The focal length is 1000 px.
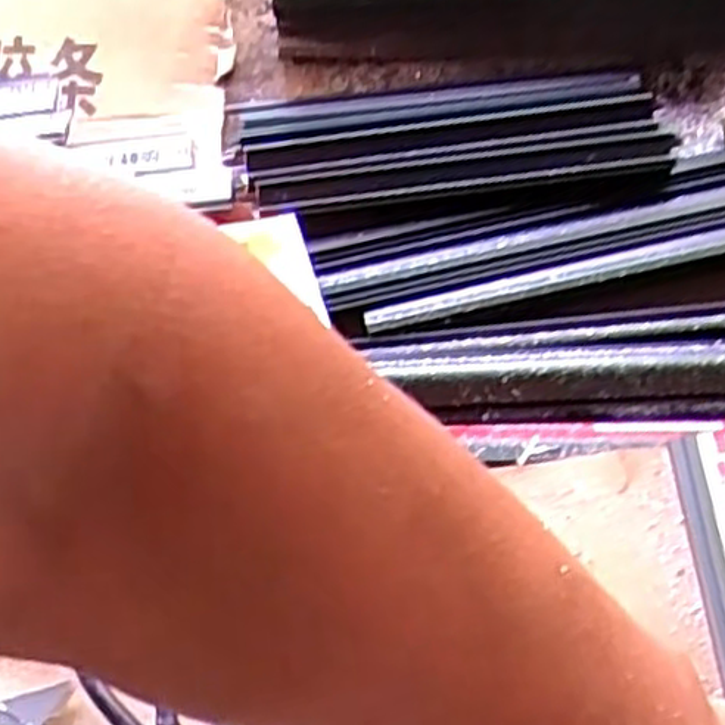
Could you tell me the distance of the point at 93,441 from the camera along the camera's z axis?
170mm

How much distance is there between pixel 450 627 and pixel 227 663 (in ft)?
0.164

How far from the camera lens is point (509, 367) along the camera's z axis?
571mm

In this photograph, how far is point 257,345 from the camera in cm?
18.2

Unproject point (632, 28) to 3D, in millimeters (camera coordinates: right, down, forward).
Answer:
(193, -238, 707)

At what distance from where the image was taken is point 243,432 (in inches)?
7.15

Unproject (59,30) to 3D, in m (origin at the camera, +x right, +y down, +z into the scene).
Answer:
(-0.238, -0.261, 0.788)

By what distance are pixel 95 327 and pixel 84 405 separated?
13 mm

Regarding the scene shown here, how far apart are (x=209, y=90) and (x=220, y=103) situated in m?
0.013

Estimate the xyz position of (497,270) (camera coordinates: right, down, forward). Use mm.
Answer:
(85, -58, 628)

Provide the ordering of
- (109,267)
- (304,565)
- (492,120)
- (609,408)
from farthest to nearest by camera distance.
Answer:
1. (492,120)
2. (609,408)
3. (304,565)
4. (109,267)

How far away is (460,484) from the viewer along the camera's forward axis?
0.226 m

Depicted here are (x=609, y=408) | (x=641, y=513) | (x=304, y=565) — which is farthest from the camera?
(x=609, y=408)

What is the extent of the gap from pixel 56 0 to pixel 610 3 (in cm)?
40.5

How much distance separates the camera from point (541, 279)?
2.034 ft

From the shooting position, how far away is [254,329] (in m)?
0.183

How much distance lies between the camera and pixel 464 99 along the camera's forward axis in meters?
0.692

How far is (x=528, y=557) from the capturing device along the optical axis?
246mm

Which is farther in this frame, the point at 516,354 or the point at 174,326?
the point at 516,354

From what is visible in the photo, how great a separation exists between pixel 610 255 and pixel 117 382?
50.4cm

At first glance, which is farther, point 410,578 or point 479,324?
point 479,324

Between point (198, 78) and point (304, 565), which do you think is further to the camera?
point (198, 78)

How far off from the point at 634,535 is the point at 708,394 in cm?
10.2
